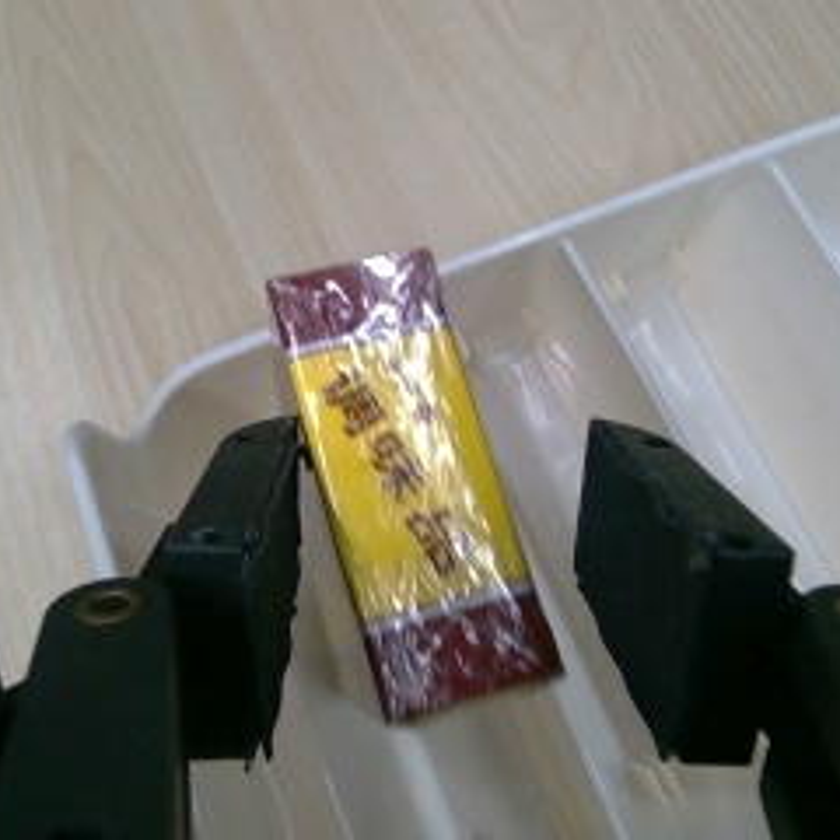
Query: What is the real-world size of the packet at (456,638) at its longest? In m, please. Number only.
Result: 0.07
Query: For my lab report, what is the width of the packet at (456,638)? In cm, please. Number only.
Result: 2
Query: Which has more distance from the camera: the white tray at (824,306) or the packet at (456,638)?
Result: white tray
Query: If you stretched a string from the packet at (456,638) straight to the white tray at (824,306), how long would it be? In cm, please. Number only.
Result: 17
